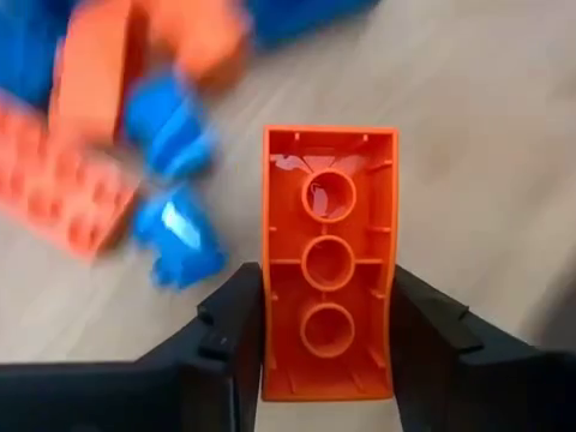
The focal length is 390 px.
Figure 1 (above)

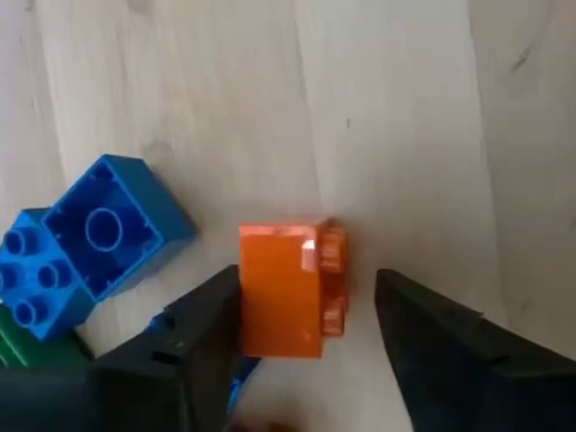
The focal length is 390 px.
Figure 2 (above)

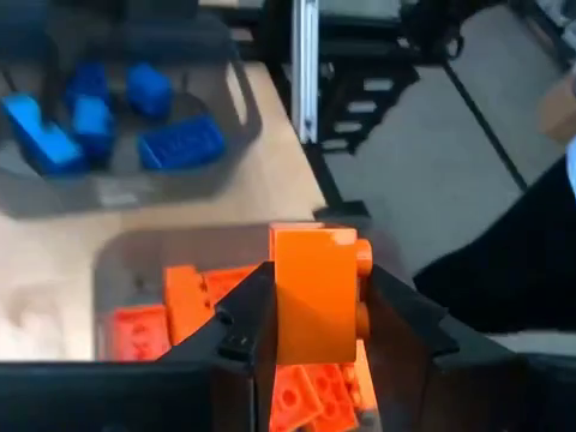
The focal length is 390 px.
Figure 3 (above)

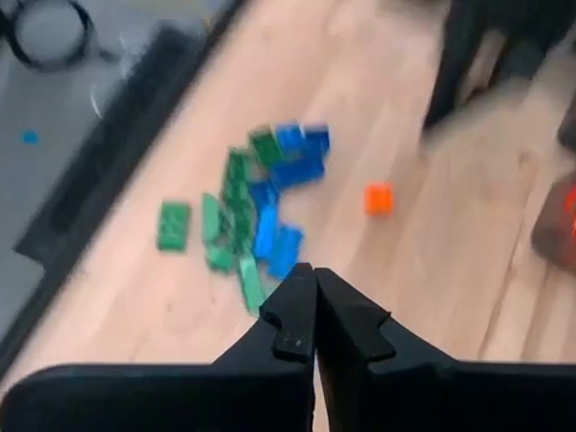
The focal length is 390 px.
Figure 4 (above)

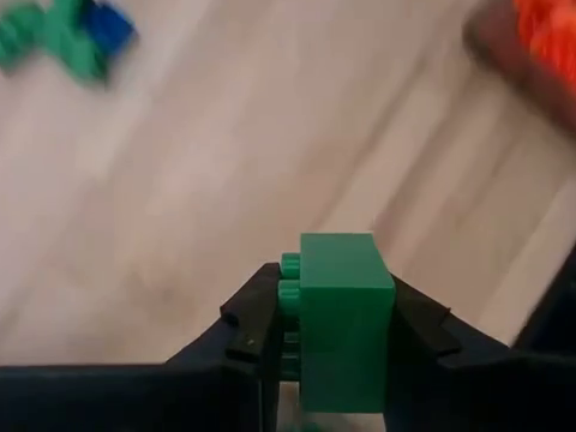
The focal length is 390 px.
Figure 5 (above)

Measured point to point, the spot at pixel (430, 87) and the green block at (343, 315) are 34.4 cm apart.
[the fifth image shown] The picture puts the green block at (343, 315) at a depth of 7.9 cm.
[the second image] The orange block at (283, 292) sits 9.0 cm from the camera.
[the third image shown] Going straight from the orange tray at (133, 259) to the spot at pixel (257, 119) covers 13.4 cm.
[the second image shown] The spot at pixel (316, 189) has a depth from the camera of 11.7 cm.
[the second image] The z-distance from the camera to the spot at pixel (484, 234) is 10.6 cm.
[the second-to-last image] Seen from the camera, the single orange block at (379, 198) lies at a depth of 51.3 cm.
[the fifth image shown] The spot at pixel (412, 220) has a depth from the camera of 37.3 cm.
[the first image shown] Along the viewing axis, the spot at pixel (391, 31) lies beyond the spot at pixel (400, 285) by 9.1 cm.
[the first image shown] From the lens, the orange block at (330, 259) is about 10.0 cm away.
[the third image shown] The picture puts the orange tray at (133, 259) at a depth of 22.7 cm.
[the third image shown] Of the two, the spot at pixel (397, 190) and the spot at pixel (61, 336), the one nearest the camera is the spot at pixel (61, 336).
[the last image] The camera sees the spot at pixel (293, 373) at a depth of 8.4 cm.
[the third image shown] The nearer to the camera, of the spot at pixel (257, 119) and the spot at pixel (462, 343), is the spot at pixel (462, 343).
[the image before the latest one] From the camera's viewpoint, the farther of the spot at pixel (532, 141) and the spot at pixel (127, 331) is the spot at pixel (532, 141).
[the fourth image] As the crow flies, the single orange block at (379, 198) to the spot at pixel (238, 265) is 20.4 cm.
